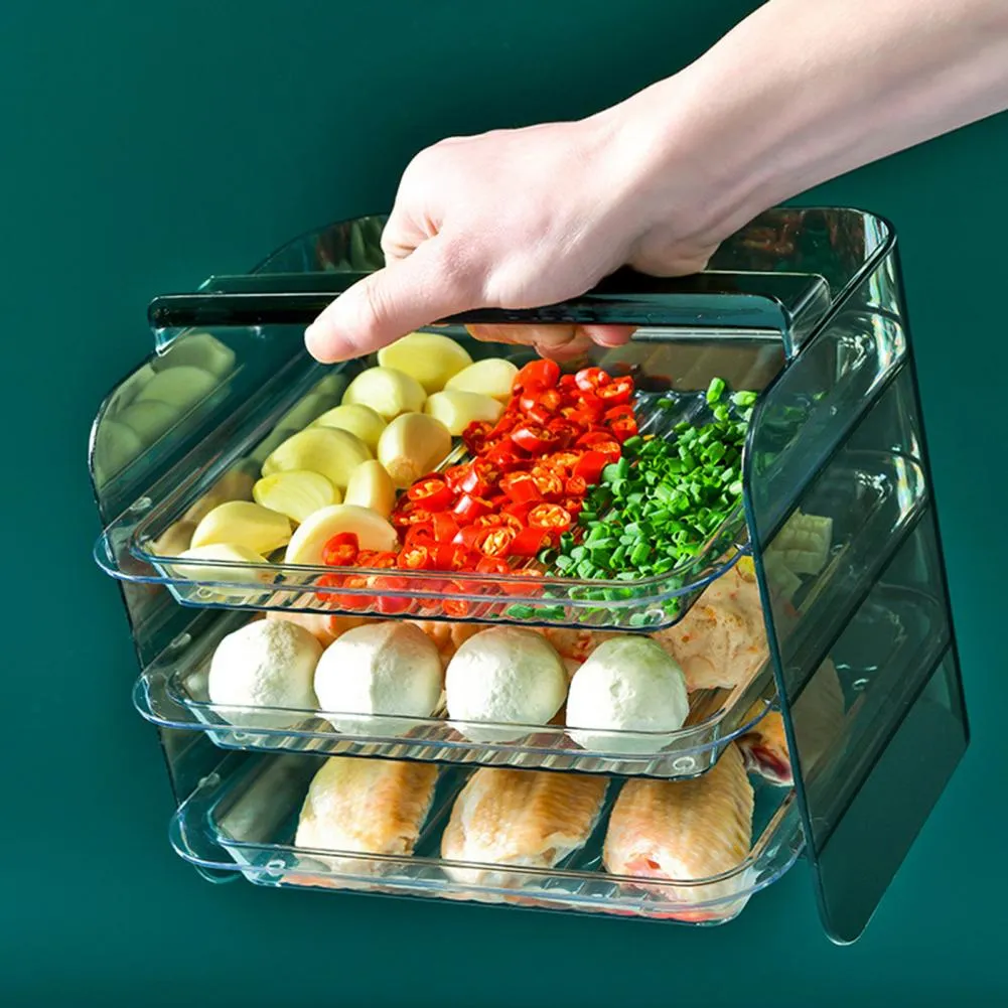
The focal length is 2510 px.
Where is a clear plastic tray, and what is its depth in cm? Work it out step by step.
Pixel: (488, 593)
Endpoints: (108, 569), (888, 363)
Size in the image = sqrt((888 - 108)^2 + (569 - 363)^2) = 807 px
Actual size: about 28.7 cm
Depth = focal length * actual size / size in the image = 2510 * 28.7 / 807 = 89.3 cm
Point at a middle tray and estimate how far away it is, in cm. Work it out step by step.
Pixel: (440, 734)
Endpoints: (133, 699), (748, 729)
Size in the image = sqrt((748 - 133)^2 + (729 - 699)^2) = 616 px
Actual size: about 21.9 cm
Depth = focal length * actual size / size in the image = 2510 * 21.9 / 616 = 89.2 cm
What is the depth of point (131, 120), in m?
1.107
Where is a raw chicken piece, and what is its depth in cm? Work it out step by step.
Pixel: (686, 835)
Endpoints: (633, 875), (748, 780)
Size in the image = sqrt((748 - 633)^2 + (875 - 780)^2) = 149 px
Actual size: about 5.4 cm
Depth = focal length * actual size / size in the image = 2510 * 5.4 / 149 = 91.0 cm
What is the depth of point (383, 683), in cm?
88.2
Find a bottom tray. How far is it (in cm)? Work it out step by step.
Pixel: (580, 884)
Endpoints: (176, 824), (776, 879)
Size in the image = sqrt((776 - 176)^2 + (879 - 824)^2) = 603 px
Actual size: about 22.2 cm
Depth = focal length * actual size / size in the image = 2510 * 22.2 / 603 = 92.4 cm
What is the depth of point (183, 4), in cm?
107.9
